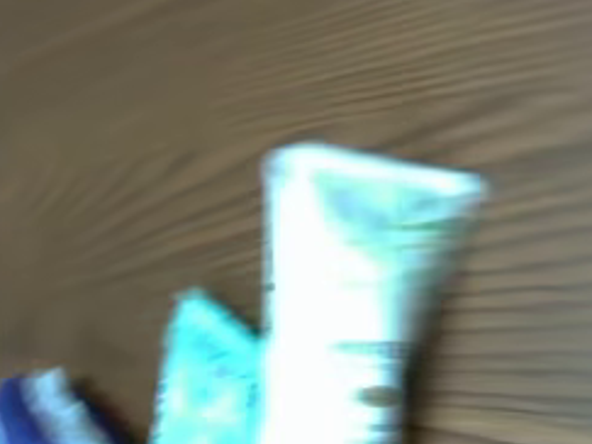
What's the camera's distance to the point at <347, 272>, in inches?
Answer: 10.9
What's the camera's distance to the point at <88, 23>, in inches?
Answer: 20.7
What's the camera's distance to the point at <393, 101>, in inches?
Answer: 13.4
What's the camera's distance to the point at <542, 62>, in inches?
Answer: 11.6
What's the camera's distance to the point at <532, 442>, in inches?
Answer: 10.7
What's the camera's distance to the point at <337, 354>, in inches?
Answer: 10.9
How far are the point at <542, 62> and the point at <347, 272> from each other, in inches?
Answer: 4.2
Need depth of the point at <40, 308> from the camera. Answer in inches.
Answer: 20.3
